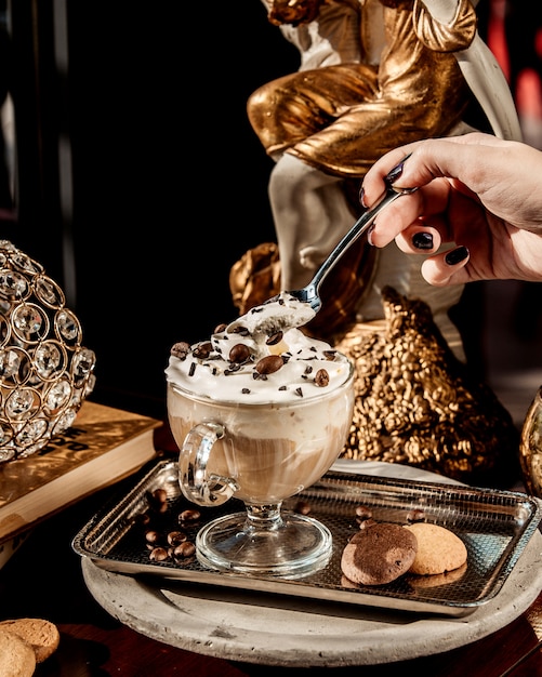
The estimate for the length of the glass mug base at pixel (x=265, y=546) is 7 centimetres.
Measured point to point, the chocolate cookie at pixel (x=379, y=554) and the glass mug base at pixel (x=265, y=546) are 7 centimetres apart.
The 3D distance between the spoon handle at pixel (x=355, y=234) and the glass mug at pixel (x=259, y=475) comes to 17 centimetres.
